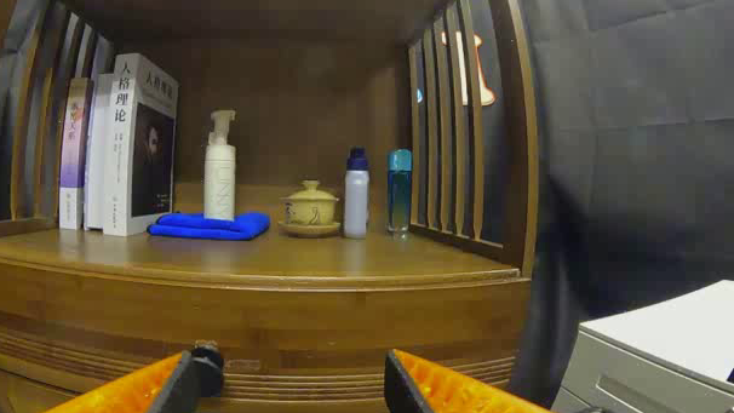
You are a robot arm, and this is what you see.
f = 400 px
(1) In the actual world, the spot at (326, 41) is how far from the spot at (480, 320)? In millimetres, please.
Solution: 552 millimeters.
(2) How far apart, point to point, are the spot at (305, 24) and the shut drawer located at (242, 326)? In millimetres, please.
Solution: 503 millimeters.
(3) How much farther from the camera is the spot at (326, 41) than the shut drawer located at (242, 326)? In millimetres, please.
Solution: 353 millimeters.
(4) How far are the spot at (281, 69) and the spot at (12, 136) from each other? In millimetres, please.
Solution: 730 millimeters.
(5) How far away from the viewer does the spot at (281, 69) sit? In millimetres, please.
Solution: 615 millimeters.
